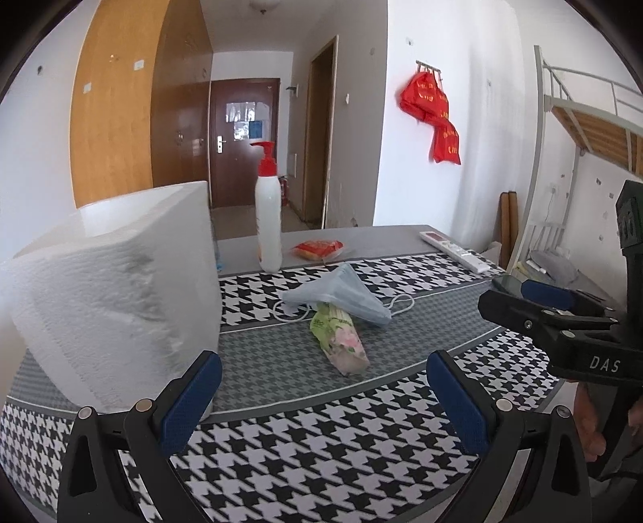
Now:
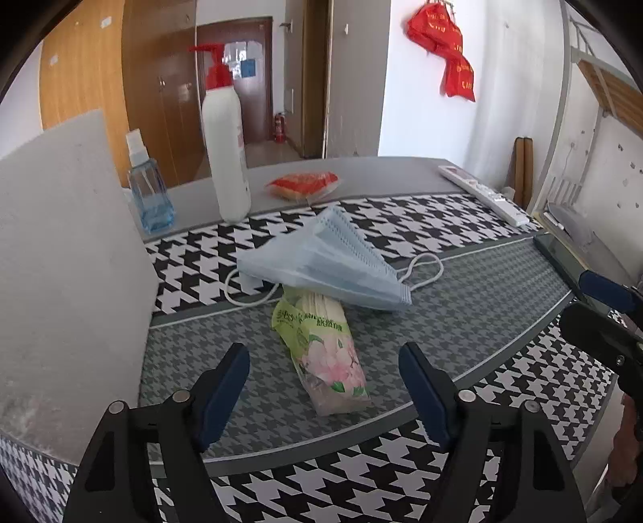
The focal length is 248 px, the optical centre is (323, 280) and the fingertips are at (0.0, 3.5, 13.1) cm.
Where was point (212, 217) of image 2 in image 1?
[254, 267]
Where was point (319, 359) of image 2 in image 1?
[341, 335]
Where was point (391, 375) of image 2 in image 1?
[380, 358]
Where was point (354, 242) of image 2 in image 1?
[358, 284]
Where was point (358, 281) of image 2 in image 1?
[360, 302]
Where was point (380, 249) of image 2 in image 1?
[372, 292]
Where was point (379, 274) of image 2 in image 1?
[373, 300]
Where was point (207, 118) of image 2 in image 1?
[261, 198]
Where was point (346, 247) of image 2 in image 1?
[354, 286]
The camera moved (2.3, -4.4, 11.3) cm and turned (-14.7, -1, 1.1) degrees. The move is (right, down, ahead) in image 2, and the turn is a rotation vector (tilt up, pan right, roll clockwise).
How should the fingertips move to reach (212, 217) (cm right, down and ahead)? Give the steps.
Match in image 1: (254, 267)
Lens distortion: too large to triangulate
Estimated depth ≈ 26.8 cm
Right of the camera ≈ -13.2 cm
Down from the camera ≈ -7.5 cm
Offset = (right, down, depth) - fingertips = (-13.2, -7.5, 26.8) - (0.0, 3.5, 13.1) = (-13.2, -11.0, 13.7) cm
Between the fingers? no
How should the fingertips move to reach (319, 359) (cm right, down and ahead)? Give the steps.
Match in image 1: (341, 335)
Lens distortion: small
With the camera's turn undone = (341, 335) rotated by (14.7, 1, -1.1) degrees = (345, 270)
Parallax in y = 270 - 359 = -89 px
Pixels from centre = 270 - 280 = -10 px
Depth = (focal length × move down - pixels from centre × move ahead) / parallax = (248 × (-4.4) - (-10) × 11.3) / (-89) = (-1091.2 - (-113)) / (-89) = -978.2 / (-89) = 11.0 cm
Right of the camera = (x - centre x) × depth / focal length = (319 - 323) × 11.0 / 248 = -0.2 cm
Down from the camera = (y - centre y) × depth / focal length = (359 - 280) × 11.0 / 248 = 3.5 cm
Offset = (right, down, depth) - fingertips = (-0.2, 3.5, 11.0) - (0.0, 3.5, 13.1) = (-0.2, 0.0, -2.1) cm
Between the fingers? yes
